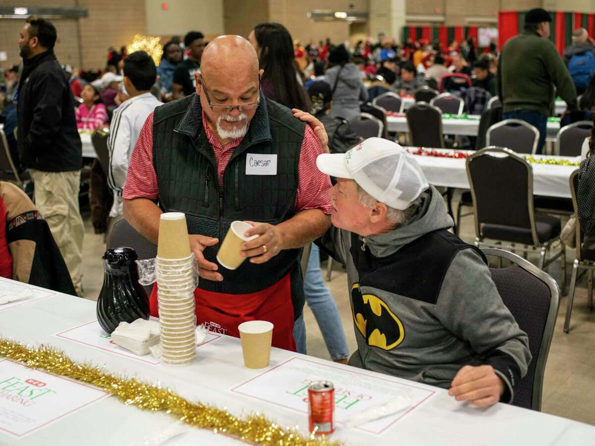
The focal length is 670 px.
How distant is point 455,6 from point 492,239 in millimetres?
22471

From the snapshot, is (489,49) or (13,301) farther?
(489,49)

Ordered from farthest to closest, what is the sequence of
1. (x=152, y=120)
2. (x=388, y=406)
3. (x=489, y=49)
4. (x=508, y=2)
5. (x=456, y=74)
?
(x=508, y=2) → (x=489, y=49) → (x=456, y=74) → (x=152, y=120) → (x=388, y=406)

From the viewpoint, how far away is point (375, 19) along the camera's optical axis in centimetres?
2231

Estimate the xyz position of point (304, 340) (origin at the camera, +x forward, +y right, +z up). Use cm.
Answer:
(227, 2, -40)

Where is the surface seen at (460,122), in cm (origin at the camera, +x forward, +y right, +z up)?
(710, 172, 106)

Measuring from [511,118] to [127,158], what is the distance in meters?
3.69

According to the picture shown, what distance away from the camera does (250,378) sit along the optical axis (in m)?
1.50

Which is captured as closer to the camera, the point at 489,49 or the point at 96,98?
the point at 96,98

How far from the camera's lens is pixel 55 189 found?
4109mm

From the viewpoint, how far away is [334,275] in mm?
4766

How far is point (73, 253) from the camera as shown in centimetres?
423

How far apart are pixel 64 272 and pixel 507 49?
458cm

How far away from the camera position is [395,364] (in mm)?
1674

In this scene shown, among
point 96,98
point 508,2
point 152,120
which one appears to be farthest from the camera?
point 508,2

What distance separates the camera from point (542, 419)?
1.29m

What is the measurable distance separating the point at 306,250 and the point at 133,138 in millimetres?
1560

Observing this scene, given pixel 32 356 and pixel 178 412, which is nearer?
pixel 178 412

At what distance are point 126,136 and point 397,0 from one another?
20.1m

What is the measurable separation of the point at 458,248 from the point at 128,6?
57.6 feet

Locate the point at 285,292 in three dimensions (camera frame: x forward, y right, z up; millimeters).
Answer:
(2039, -37, -209)

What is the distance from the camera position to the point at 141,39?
1739 centimetres

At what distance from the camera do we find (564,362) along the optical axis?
3.26 metres
